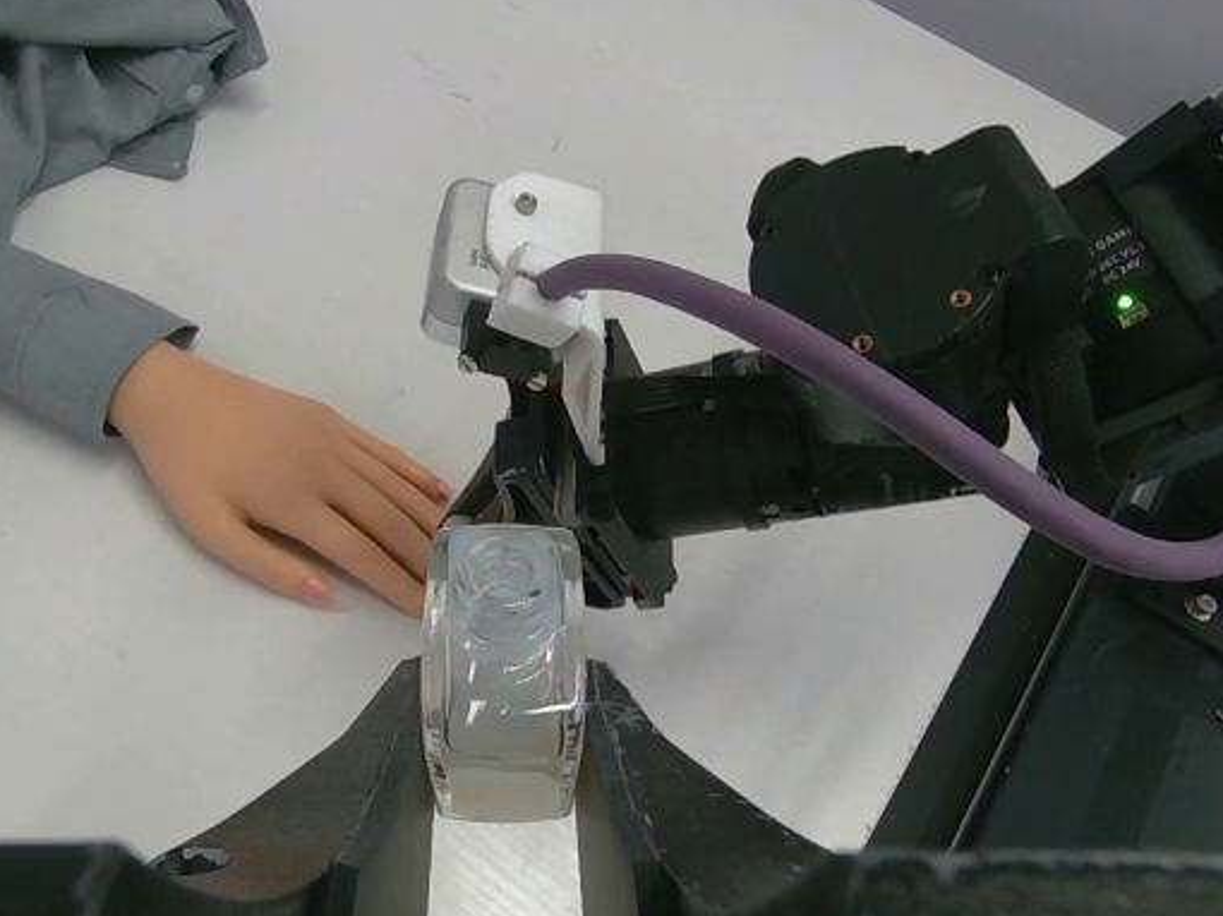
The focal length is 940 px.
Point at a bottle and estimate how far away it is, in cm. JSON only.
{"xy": [504, 665], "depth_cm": 12.2}
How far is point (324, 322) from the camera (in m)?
0.490
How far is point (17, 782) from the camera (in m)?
0.375
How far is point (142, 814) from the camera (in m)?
0.376
